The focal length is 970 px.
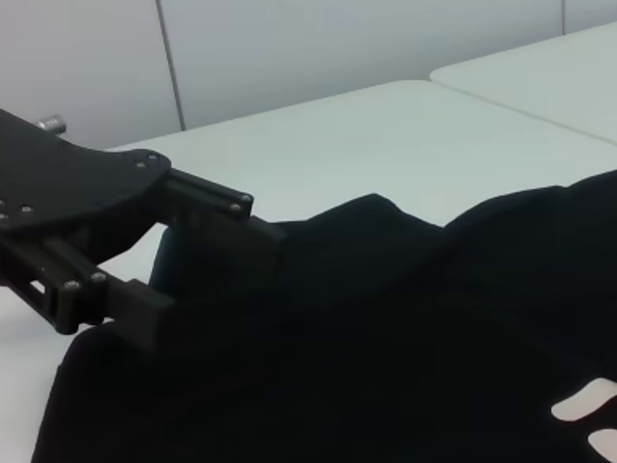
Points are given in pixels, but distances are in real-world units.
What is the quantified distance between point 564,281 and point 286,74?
0.470 m

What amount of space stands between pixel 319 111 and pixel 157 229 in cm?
24.4

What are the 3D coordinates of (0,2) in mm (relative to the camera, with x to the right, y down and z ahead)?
(-241, -181, 787)

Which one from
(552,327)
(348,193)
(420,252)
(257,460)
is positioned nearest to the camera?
(257,460)

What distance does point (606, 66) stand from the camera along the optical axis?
2.705ft

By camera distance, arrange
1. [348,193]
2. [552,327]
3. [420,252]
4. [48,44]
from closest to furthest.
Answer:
[552,327]
[420,252]
[348,193]
[48,44]

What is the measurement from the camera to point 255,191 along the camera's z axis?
0.660 metres

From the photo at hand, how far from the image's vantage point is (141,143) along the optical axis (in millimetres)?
805

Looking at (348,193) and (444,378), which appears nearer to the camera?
(444,378)

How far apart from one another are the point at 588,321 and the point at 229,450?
171 millimetres

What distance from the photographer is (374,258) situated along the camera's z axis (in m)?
0.517

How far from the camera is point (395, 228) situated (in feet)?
1.816

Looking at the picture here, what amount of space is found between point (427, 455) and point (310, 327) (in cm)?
11.3

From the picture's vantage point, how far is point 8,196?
1.279 feet

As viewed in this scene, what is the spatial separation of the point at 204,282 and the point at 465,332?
15.0 cm

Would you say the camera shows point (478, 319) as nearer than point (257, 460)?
No

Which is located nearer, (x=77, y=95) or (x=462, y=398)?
(x=462, y=398)

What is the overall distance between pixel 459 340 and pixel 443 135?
1.015 ft

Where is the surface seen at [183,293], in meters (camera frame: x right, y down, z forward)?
(-0.065, 0.032, 0.512)

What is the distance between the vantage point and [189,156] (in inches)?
29.55

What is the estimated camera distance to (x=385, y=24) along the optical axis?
0.900 meters

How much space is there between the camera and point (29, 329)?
1.701 feet

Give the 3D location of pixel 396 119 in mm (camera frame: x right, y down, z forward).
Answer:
(70, -90, 768)
